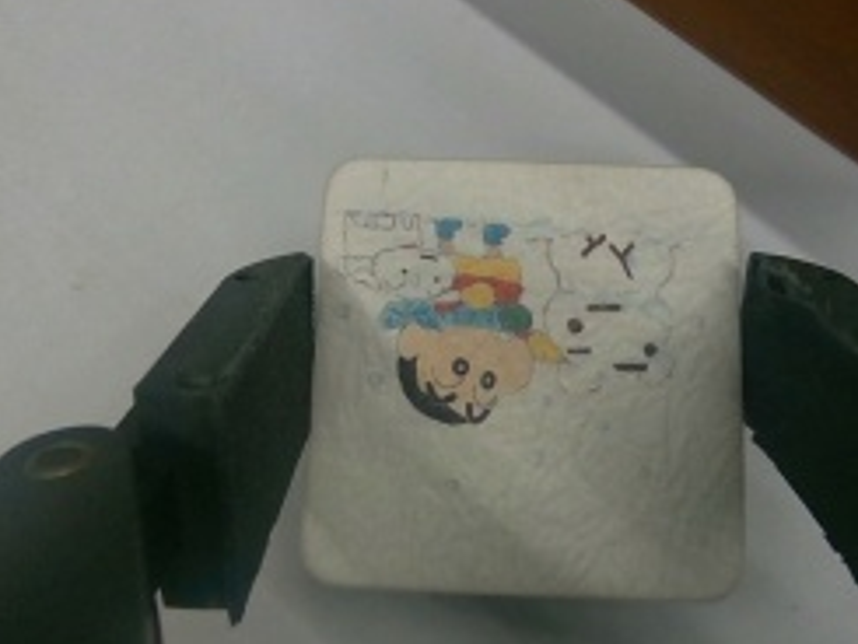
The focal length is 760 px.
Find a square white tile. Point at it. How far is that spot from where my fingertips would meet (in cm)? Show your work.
Where the fingertips would meet: pixel (517, 306), depth ≈ 11.2 cm
Square white tile: pixel (527, 435), depth ≈ 8.4 cm
Ahead = object depth − fingertip depth = 8.4 − 11.2 = -2.8 cm
Right of the fingertips ≈ -0.1 cm
Down from the fingertips ≈ 1.3 cm
Distance = √(ahead² + right² + down²) = √((-2.8)² + (-0.1)² + 1.3²) = 3.1 cm
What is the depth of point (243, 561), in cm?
7.0
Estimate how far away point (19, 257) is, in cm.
13.1
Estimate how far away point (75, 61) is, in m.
0.142
